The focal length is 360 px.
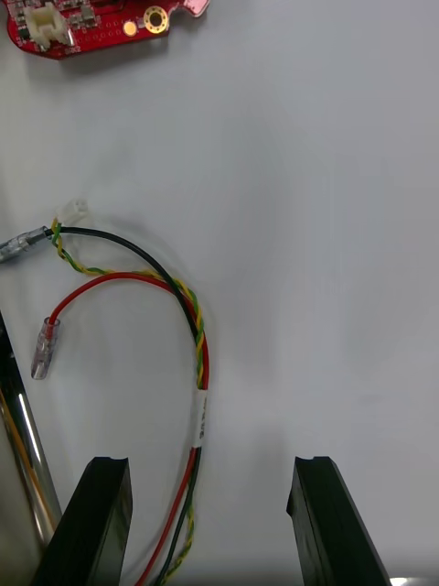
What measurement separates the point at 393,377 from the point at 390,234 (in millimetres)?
49

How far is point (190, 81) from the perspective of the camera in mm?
100

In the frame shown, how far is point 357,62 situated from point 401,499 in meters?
0.15

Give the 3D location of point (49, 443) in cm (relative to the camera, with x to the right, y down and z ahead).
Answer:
(-6.1, 5.7, 13.4)

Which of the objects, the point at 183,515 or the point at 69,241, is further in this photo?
the point at 183,515

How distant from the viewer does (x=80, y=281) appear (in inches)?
4.60

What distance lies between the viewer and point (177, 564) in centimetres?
14.8

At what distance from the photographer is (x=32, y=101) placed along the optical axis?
103 millimetres

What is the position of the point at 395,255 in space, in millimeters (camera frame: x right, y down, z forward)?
(57, -11, 112)

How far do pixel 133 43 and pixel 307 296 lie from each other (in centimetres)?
8.7

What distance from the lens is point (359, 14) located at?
0.309 feet

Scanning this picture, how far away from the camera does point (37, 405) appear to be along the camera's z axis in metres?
0.13

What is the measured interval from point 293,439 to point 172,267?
0.08 m

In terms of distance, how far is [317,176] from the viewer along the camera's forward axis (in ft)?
0.35

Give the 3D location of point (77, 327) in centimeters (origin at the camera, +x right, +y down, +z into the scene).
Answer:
(-4.5, 1.2, 12.1)

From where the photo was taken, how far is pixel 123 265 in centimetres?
11.5

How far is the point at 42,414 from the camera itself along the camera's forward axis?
0.430 ft

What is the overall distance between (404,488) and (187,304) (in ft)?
0.36

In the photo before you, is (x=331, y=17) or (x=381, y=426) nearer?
(x=331, y=17)

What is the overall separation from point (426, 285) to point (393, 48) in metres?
0.07

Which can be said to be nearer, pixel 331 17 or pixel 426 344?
pixel 331 17

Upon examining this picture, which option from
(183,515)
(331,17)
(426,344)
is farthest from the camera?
(183,515)

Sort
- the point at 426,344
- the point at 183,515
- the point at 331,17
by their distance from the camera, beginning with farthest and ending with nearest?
the point at 183,515 → the point at 426,344 → the point at 331,17
